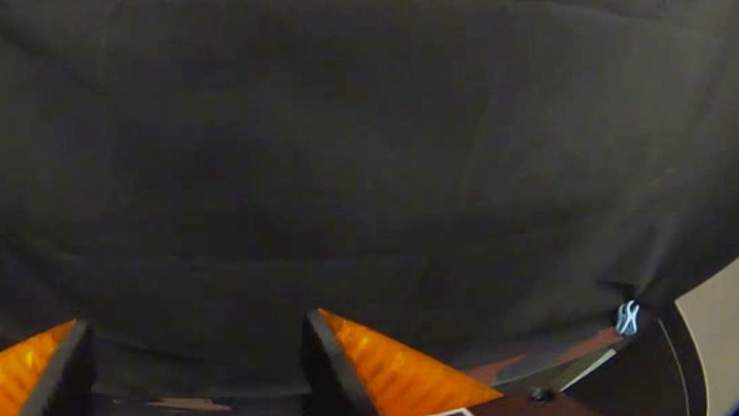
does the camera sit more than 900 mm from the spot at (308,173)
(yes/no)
No

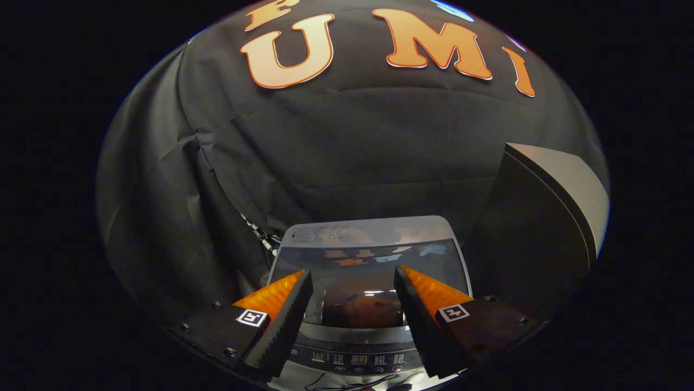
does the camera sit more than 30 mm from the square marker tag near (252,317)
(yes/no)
Yes

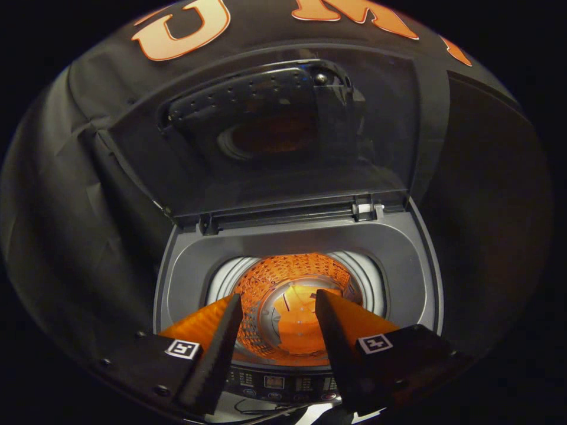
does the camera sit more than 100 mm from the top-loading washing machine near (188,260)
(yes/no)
Yes

